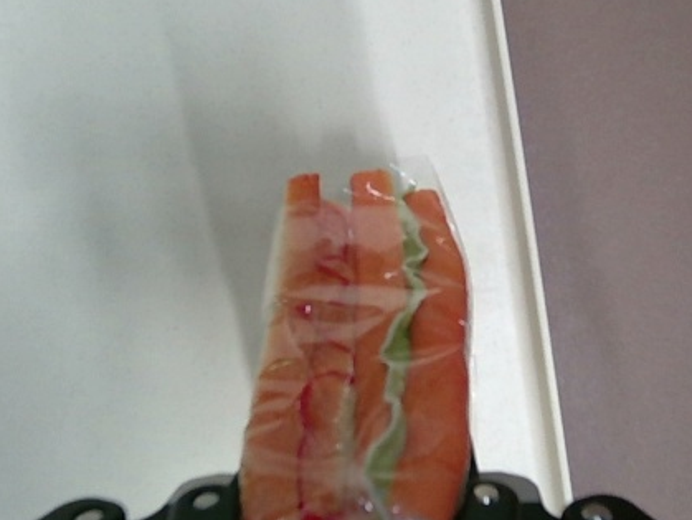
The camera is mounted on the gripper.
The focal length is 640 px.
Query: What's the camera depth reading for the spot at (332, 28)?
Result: 24.0 cm
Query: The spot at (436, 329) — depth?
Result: 14.5 cm
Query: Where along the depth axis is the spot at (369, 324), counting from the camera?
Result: 14.9 cm
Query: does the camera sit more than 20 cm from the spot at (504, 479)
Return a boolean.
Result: false
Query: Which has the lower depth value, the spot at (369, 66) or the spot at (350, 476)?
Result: the spot at (350, 476)
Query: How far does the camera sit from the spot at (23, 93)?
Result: 24.7 cm
